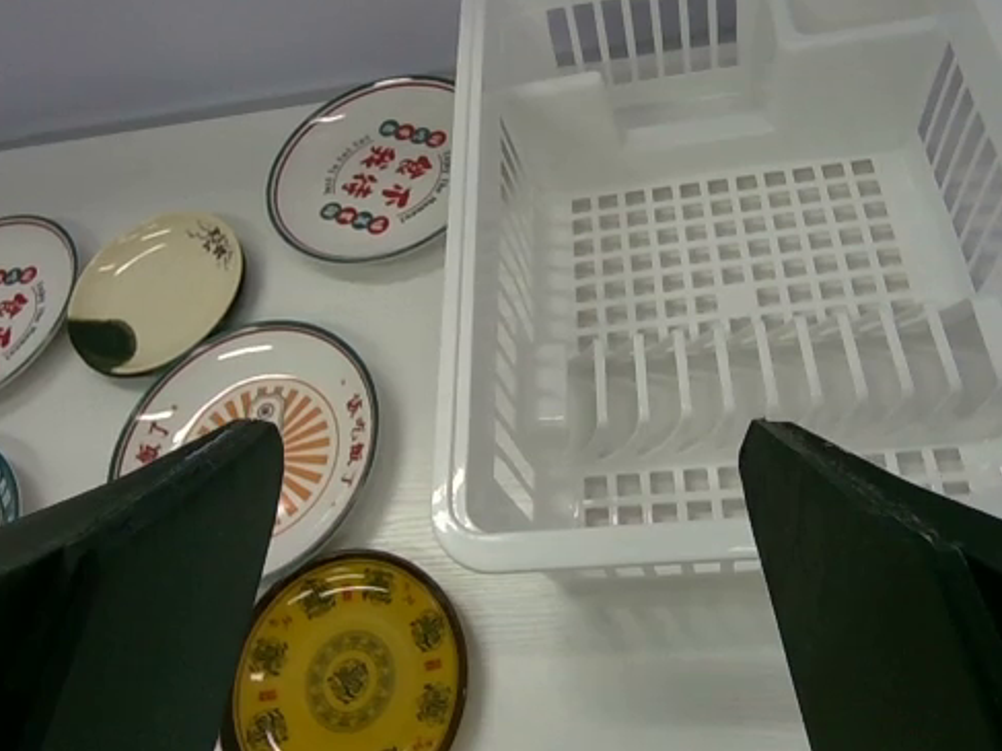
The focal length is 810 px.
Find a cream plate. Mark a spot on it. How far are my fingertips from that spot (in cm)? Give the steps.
Where the fingertips would meet: pixel (507, 437), depth ≈ 14.9 cm
Cream plate: pixel (159, 287), depth ≈ 65.7 cm
Forward = object depth - fingertip depth = 65.7 - 14.9 = 50.8 cm
Right of the fingertips ≈ -28.3 cm
Down from the fingertips ≈ -5.1 cm
Total distance = √(forward² + right² + down²) = √(50.8² + (-28.3)² + (-5.1)²) = 58.4 cm
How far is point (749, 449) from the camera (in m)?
0.147
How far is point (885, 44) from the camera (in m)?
0.500
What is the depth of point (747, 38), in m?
0.580
